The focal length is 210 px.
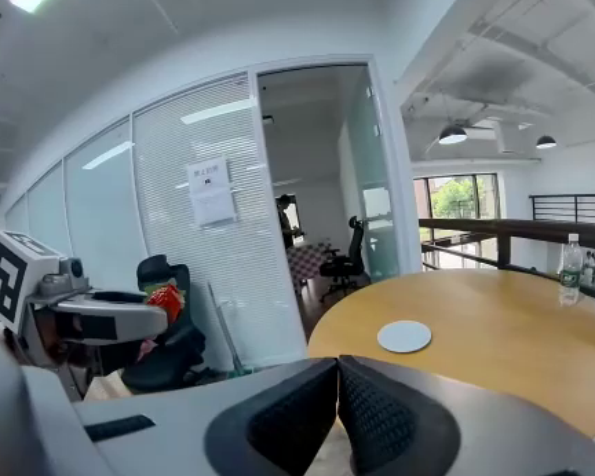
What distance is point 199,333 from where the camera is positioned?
4.387 feet

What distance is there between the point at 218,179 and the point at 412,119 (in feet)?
14.370

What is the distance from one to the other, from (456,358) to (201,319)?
1725mm

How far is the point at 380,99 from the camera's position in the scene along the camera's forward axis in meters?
1.368

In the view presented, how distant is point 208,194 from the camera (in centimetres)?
151.8

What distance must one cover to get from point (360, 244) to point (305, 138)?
103.26 inches

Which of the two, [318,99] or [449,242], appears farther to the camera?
[449,242]

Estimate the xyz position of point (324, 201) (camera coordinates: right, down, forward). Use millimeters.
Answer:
(535, -753, 4219)

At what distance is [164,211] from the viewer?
1.552 m

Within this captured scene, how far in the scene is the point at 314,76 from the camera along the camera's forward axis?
9.560 ft

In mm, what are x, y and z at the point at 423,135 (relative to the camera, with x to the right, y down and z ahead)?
(2666, -2346, 3815)

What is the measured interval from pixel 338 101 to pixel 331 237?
8.668 ft

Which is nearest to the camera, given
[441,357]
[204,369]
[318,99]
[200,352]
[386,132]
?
[441,357]

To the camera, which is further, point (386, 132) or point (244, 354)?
point (244, 354)

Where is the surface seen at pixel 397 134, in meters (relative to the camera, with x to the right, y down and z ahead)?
(0.719, -0.805, 1.369)

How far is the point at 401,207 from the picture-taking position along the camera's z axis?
1410 mm

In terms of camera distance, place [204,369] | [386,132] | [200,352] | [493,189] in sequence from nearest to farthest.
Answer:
[200,352] < [386,132] < [204,369] < [493,189]

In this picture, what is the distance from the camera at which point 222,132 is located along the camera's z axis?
148.4 centimetres

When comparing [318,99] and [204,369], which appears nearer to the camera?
[204,369]

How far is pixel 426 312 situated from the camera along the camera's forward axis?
0.581 m

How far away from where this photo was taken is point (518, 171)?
371.6 centimetres

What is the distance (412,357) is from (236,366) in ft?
4.951

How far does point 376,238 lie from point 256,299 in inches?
49.43
